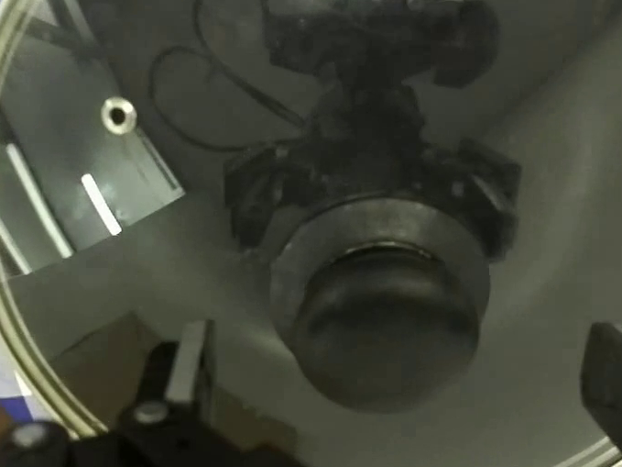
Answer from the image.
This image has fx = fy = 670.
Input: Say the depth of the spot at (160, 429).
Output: 108 millimetres.
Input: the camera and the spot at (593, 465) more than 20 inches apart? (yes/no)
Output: No.
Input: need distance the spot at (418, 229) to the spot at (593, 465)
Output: 122 millimetres.
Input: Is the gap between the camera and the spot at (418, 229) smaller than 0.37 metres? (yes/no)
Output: Yes.
